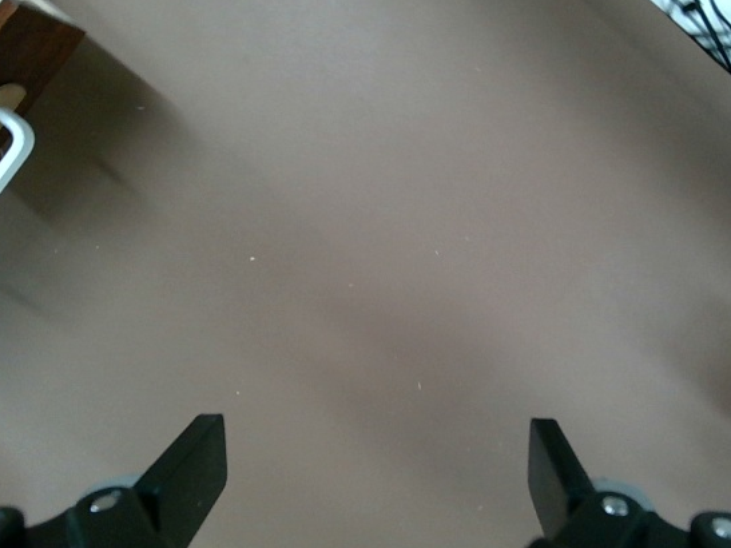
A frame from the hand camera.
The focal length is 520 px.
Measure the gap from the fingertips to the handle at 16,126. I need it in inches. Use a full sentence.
The handle at 16,126 sits 15.4 inches from the gripper's fingertips.
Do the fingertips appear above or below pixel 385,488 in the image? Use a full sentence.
In the image, the fingertips are above pixel 385,488.
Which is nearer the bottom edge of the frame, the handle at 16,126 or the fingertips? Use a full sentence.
The fingertips are closer to the bottom edge than the handle at 16,126.
